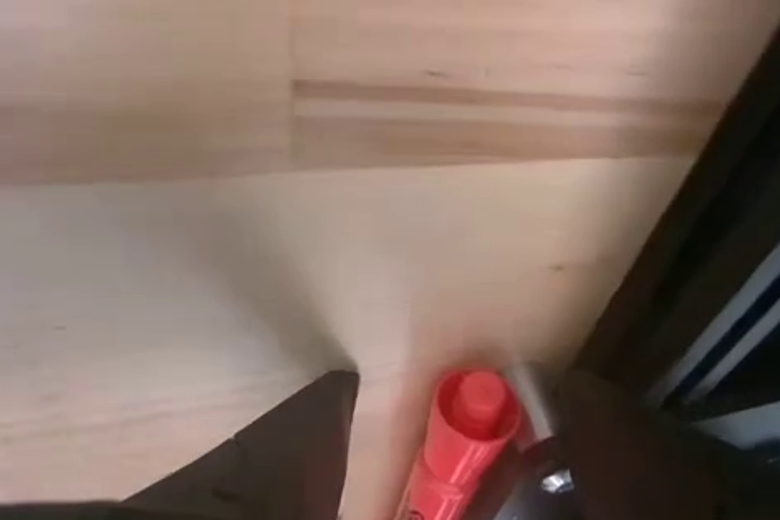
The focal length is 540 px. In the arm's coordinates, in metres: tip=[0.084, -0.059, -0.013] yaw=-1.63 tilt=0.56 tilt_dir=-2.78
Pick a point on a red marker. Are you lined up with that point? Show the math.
Red marker: at (454, 456)
Where the gripper would land: (452, 378)
Gap right in the image ~ -0.002 m
Gap up in the image ~ -0.015 m
Image right, in the arm's axes = (cos(yaw), sin(yaw)) = (cos(-1.63), sin(-1.63)) = (-0.059, -0.998)
Image up, in the arm's axes = (-sin(yaw), cos(yaw)) = (0.998, -0.059)
Move = gap right * image right + gap up * image up = -0.002 * (-0.059, -0.998) + (-0.015) * (0.998, -0.059) = (-0.015, 0.003) m
Goal = tip + move = (0.084, -0.059) + (-0.015, 0.003) = (0.069, -0.056) m
Length of the move = sqrt((-0.015)**2 + 0.003**2) = 0.015 m
Lined up (within 0.02 m)? 0.015 < 0.02, so yes
